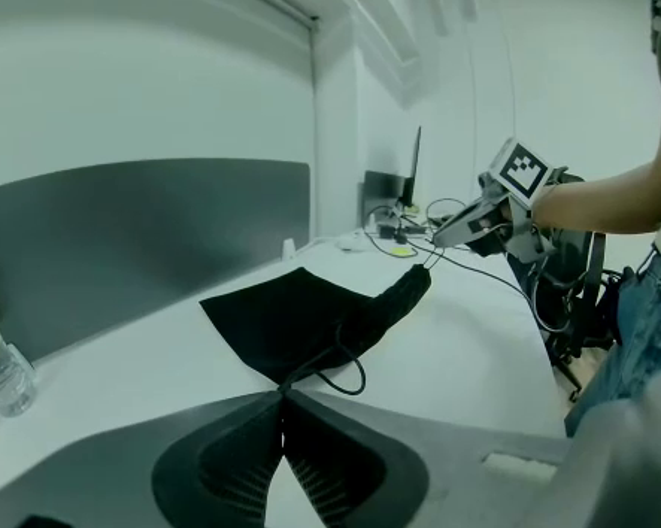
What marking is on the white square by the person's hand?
A black-and-white square marker pattern.
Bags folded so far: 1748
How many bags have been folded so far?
So far, 1748 bags have been folded.
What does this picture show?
A gripper in the foreground and another held by a person are at opposite ends of a black drawstring bag on a white table.
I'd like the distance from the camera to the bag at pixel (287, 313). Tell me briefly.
I'd estimate 35.5cm.
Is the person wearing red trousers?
No, they are blue.
